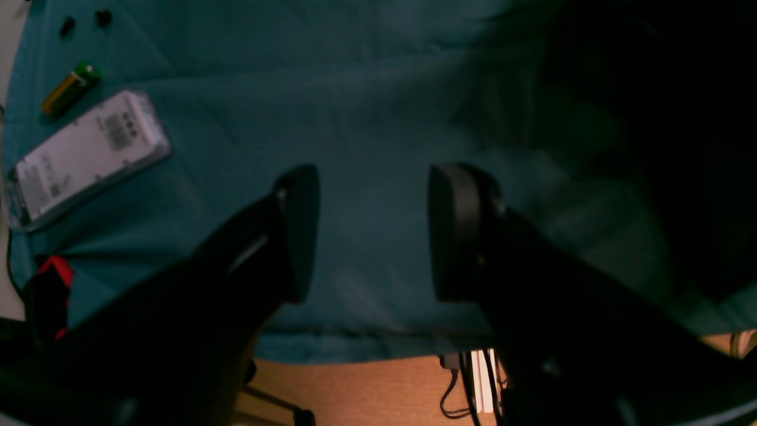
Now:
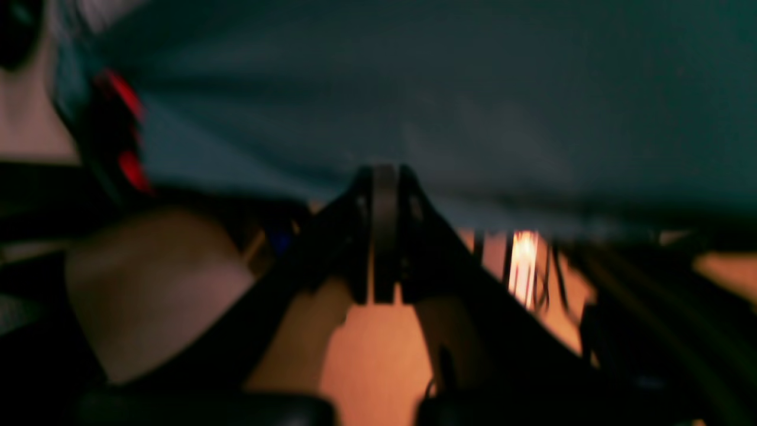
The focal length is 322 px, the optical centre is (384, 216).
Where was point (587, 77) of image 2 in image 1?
[384, 251]
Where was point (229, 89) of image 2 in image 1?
[146, 265]
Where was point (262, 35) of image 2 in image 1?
[171, 228]
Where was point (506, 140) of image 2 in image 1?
[341, 294]
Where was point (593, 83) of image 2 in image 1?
[388, 254]
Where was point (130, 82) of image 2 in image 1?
[70, 261]
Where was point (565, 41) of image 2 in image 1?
[366, 229]
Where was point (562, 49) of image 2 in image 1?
[365, 234]
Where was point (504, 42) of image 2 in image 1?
[330, 231]
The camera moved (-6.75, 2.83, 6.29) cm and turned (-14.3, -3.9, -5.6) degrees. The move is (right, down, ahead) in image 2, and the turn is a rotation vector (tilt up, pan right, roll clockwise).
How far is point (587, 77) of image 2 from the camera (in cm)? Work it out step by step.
Same point in image 1: (384, 251)
Lens distortion: small
With the camera's turn undone = (384, 251) rotated by (14.3, 3.9, 5.6) degrees = (407, 171)
Shift in x = 407 - 587 = -180 px
Pixels from centre = 407 - 384 = 23 px
Depth = (focal length × move right - pixels from centre × move ahead) / shift = (322 × (-6.75) - 23 × 6.29) / (-180) = (-2173.5 - 144.67) / (-180) = -2318.17 / (-180) = 12.9 cm
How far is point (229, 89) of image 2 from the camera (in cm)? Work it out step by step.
Same point in image 1: (146, 265)
Lens distortion: small
With the camera's turn undone = (146, 265) rotated by (14.3, 3.9, 5.6) degrees = (178, 162)
Shift in y = 162 - 89 = 73 px
Pixels from centre = 162 - 216 = -54 px
Depth = (focal length × move down - pixels from centre × move ahead) / shift = (322 × 2.83 - (-54) × 6.29) / 73 = (911.26 - (-339.66)) / 73 = 1250.92 / 73 = 17.1 cm
